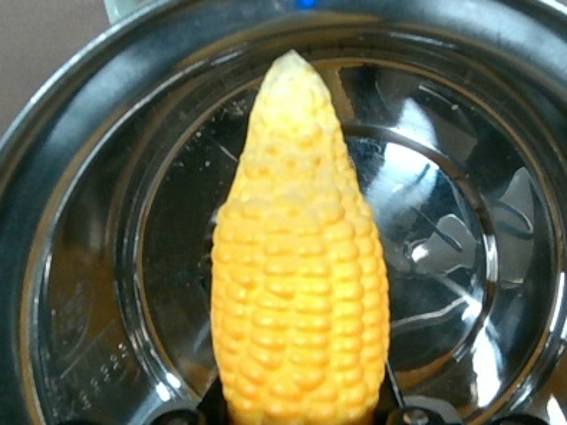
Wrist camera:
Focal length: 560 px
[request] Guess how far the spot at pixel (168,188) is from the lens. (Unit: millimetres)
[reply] ~227 millimeters.
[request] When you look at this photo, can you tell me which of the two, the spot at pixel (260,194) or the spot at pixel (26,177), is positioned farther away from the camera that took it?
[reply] The spot at pixel (26,177).
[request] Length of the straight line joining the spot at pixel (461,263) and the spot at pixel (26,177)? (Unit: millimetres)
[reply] ~175 millimeters.
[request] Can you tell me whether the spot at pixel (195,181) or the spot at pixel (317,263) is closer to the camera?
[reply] The spot at pixel (317,263).
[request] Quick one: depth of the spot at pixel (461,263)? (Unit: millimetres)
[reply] ~244 millimeters.
